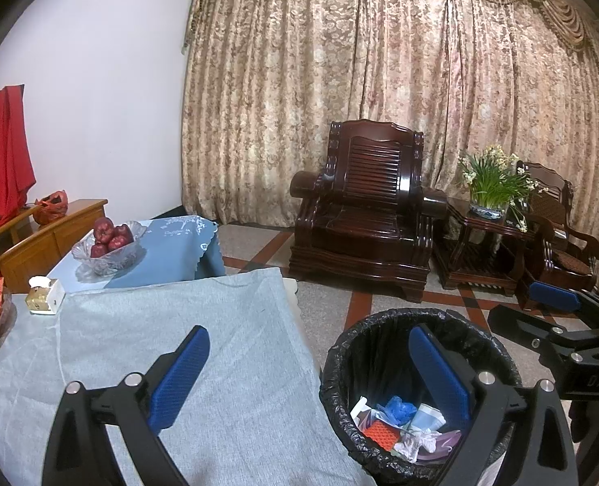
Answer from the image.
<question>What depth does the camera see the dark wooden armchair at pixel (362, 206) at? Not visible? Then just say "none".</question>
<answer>around 1737mm</answer>
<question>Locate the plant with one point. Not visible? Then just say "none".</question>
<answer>(492, 190)</answer>
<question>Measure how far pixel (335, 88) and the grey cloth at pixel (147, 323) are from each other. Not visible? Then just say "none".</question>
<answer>around 1964mm</answer>
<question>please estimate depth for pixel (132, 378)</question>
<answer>around 62mm</answer>
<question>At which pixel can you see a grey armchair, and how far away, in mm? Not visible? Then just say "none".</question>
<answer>none</answer>
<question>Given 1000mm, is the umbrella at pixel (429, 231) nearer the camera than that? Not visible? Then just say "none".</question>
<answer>none</answer>
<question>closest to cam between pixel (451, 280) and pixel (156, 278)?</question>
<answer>pixel (156, 278)</answer>
